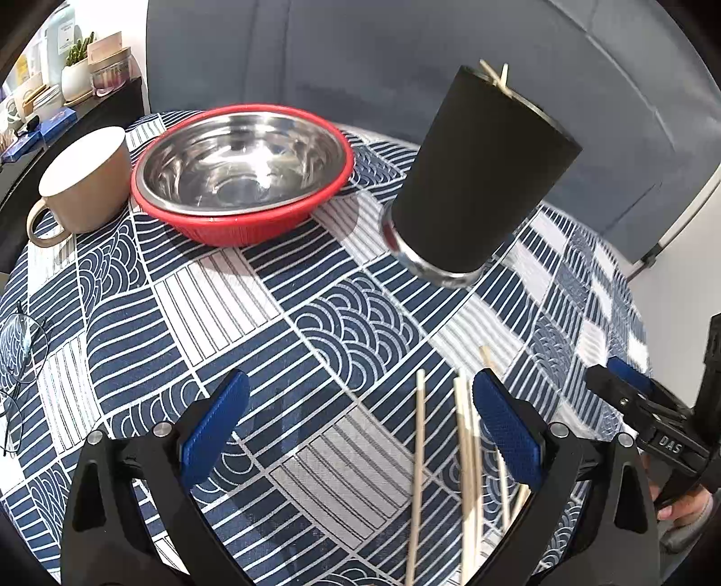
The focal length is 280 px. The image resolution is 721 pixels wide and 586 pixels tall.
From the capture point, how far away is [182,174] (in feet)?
0.611

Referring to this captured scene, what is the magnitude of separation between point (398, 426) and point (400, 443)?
0.039 ft

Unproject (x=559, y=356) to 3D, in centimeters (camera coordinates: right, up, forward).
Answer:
(22.0, -6.9, 23.8)

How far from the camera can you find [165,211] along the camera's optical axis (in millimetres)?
131

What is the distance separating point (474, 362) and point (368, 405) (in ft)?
0.317

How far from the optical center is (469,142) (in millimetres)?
147

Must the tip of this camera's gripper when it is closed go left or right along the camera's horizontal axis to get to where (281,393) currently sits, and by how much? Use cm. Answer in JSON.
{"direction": "left", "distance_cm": 4.7}

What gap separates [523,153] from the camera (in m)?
0.132

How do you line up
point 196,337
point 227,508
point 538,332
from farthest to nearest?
point 538,332, point 196,337, point 227,508

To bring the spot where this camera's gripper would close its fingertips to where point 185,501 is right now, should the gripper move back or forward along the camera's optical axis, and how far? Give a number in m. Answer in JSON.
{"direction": "back", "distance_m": 0.092}

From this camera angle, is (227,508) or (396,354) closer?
(227,508)

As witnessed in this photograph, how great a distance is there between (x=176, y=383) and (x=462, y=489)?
0.205 meters

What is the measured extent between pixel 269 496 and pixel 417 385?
123 millimetres

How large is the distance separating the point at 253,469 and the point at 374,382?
0.316ft

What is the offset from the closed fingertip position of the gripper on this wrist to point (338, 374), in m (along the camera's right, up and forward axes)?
(-0.013, -0.018, 0.044)

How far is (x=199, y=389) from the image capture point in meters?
0.143

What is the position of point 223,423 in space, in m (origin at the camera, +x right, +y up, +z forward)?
(-0.048, -0.046, 0.082)

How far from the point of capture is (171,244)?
0.606 feet

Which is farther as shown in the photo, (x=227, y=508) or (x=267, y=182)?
(x=267, y=182)

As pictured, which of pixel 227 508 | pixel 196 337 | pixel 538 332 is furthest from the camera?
pixel 538 332

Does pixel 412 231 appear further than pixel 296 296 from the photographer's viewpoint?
Yes

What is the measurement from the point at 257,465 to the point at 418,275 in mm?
193

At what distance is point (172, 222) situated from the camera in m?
0.133

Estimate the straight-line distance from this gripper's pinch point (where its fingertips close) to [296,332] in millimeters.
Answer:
66

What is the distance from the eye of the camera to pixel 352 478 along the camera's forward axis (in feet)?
0.464

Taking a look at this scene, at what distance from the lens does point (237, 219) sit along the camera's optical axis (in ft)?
0.461

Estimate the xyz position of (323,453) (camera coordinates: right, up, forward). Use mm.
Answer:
(-21, -96, 146)
